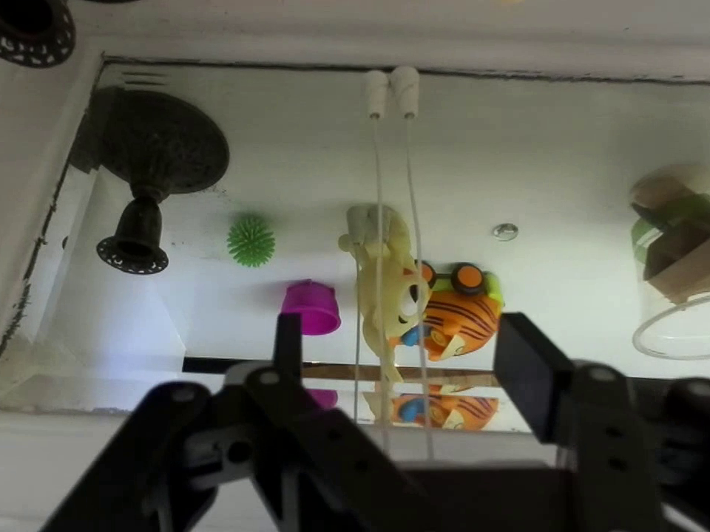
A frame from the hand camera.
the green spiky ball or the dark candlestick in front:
the dark candlestick
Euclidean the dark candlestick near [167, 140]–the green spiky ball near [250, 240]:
4.2 in
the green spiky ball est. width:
1.5 in
